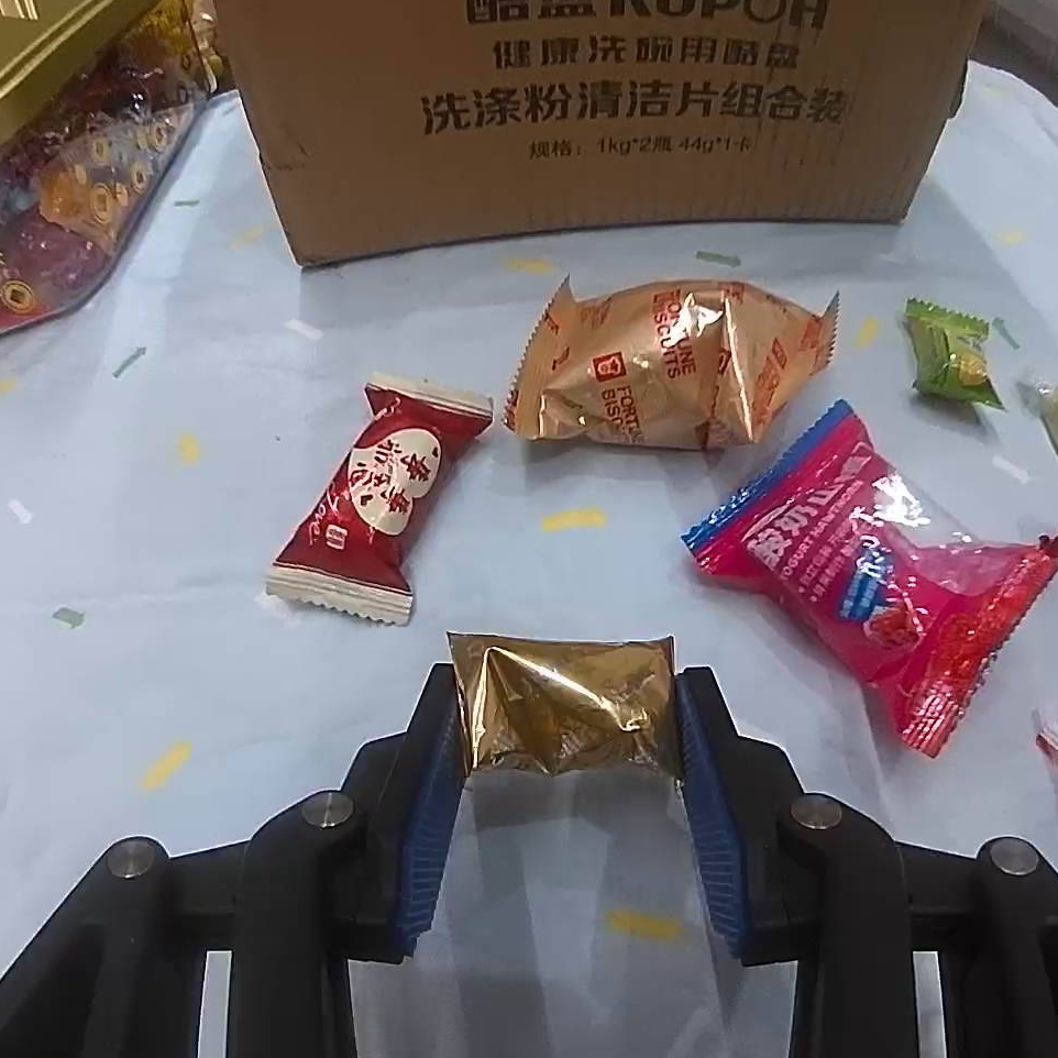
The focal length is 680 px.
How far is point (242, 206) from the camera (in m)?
0.235
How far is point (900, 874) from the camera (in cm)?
6.3
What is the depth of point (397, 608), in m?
0.150
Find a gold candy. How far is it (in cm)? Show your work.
Pixel: (563, 702)
Opposite edges: (563, 772), (566, 641)
Apparent span = √((566 - 563)² + (772 - 641)²) = 131 px
Real span ≈ 2.2 cm
Distance = focal length × real span / apparent span = 680 × 2.2 / 131 = 11.4 cm
